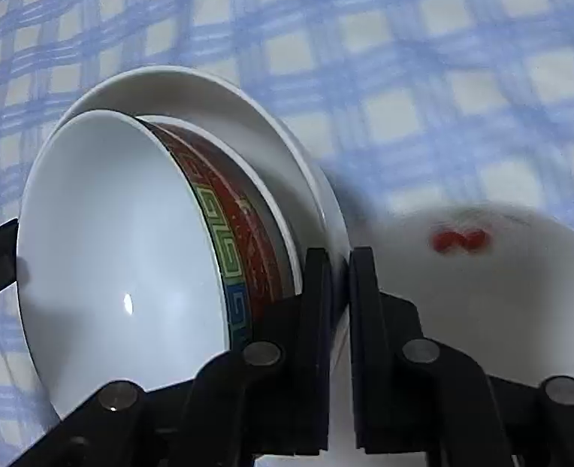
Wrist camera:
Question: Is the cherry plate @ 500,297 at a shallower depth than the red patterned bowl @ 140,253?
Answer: no

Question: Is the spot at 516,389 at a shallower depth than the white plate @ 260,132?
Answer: yes

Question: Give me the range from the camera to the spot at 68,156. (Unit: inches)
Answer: Close to 6.0 in.

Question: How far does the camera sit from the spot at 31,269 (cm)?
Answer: It's about 16.3 cm away.

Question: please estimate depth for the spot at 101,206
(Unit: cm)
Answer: Close to 17.0 cm.

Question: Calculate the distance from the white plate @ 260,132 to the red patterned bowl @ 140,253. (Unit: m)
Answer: It comes to 0.072 m.

